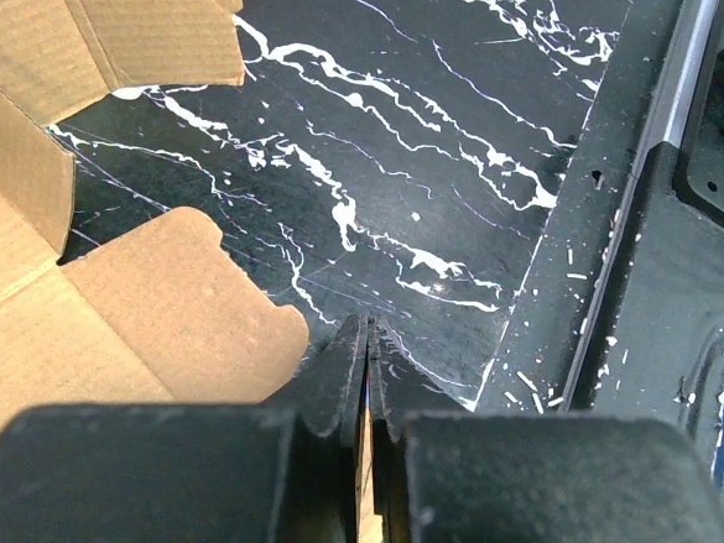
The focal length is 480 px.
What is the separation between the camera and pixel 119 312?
0.147 m

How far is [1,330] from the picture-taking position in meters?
0.143

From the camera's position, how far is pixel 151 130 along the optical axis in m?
0.183

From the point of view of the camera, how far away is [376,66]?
0.221 m

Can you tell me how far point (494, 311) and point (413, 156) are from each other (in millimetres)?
74

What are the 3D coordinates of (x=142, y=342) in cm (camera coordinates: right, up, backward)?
(-6.6, -2.1, -14.7)

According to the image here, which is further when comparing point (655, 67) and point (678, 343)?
point (655, 67)

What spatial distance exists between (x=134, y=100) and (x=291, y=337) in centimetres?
11.3

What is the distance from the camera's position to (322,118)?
0.204 m

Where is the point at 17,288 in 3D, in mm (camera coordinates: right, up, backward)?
(-106, -5, -149)

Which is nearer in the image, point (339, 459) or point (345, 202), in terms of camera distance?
point (339, 459)

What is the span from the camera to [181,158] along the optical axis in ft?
0.598

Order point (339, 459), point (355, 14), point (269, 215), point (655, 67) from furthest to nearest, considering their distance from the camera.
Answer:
point (655, 67) → point (355, 14) → point (269, 215) → point (339, 459)

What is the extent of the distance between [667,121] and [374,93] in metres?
0.170

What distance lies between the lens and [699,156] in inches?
9.53

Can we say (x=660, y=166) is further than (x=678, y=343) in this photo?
Yes

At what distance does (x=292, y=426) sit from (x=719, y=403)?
0.235 metres

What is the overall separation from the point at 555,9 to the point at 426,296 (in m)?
0.196

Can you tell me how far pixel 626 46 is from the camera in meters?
0.281

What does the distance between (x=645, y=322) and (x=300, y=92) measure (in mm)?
181

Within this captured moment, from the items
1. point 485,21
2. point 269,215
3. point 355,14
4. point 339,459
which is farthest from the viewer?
point 485,21

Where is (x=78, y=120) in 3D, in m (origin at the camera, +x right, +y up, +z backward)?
(-0.104, 0.055, -0.177)

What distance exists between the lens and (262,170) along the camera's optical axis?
0.189 m
